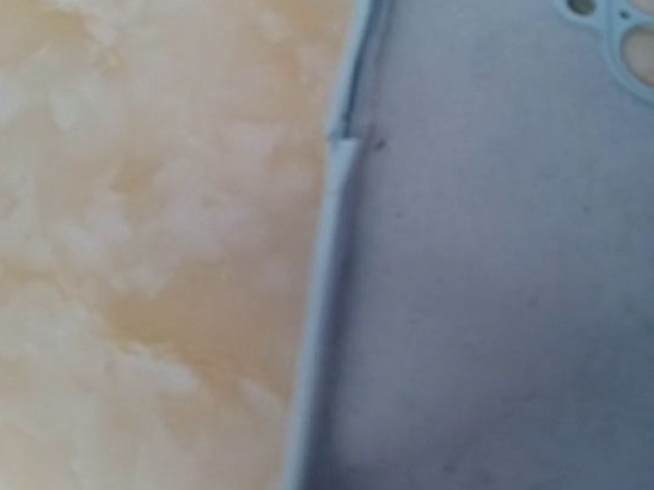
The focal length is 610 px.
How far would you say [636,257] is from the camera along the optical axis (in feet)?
0.336

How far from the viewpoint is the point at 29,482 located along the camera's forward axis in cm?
11.1

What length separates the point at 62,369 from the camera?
0.377ft

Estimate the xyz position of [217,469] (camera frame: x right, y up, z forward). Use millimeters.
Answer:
(-20, -41, 107)

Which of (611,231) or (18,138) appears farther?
(18,138)

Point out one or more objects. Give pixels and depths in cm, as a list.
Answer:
- pale blue phone case (521, 300): 10.4 cm

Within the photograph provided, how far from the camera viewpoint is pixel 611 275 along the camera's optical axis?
10.2 centimetres

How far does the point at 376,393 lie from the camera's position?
0.104m

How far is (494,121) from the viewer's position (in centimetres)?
11.3

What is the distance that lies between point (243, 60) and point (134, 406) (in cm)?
7.3

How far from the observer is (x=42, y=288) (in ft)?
0.390

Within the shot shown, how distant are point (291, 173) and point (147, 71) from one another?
0.041m

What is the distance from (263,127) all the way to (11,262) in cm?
6.1

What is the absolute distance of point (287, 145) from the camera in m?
0.118

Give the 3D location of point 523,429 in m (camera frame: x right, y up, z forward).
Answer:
(0.033, -0.031, 0.099)

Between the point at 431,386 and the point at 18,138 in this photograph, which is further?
the point at 18,138

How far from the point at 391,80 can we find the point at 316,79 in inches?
0.59
